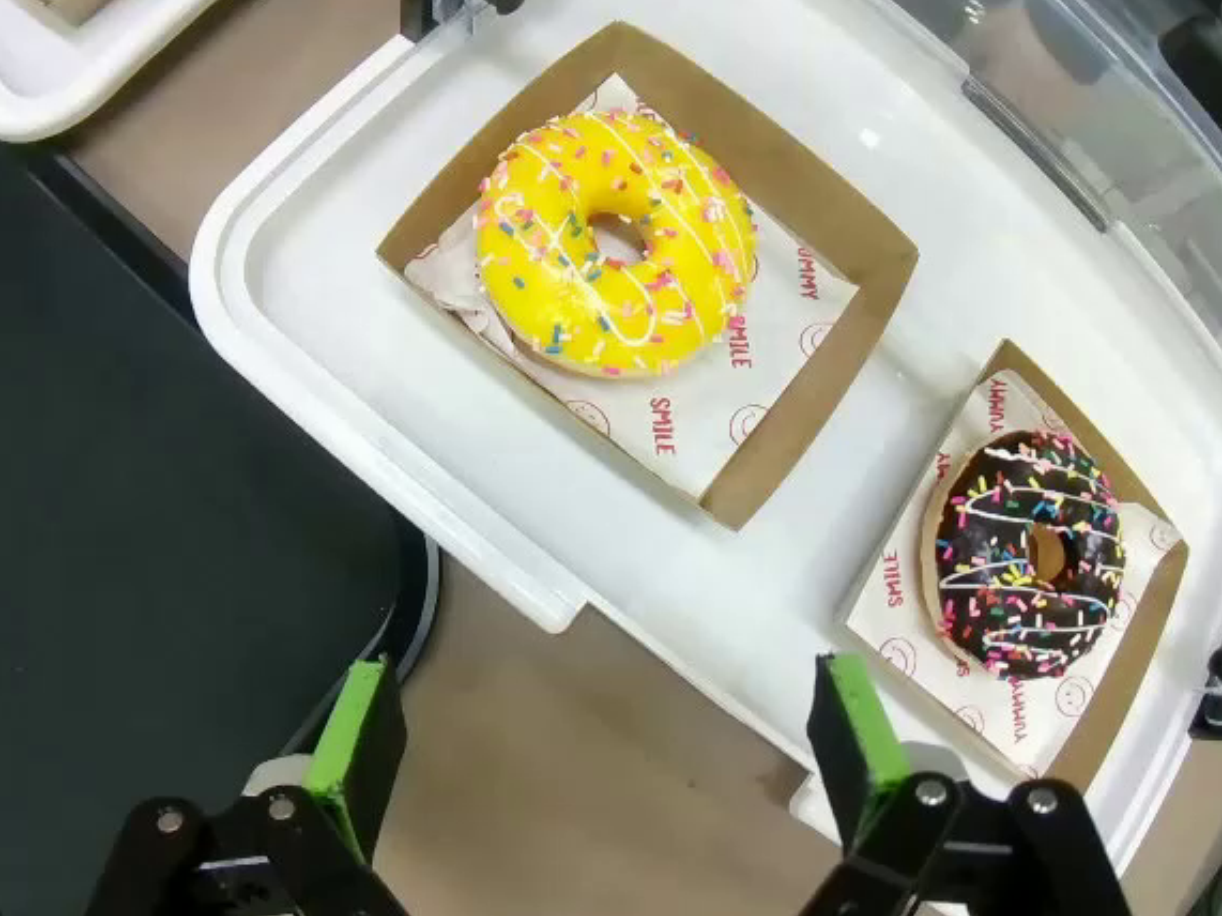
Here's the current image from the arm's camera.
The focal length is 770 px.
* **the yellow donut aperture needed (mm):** 88
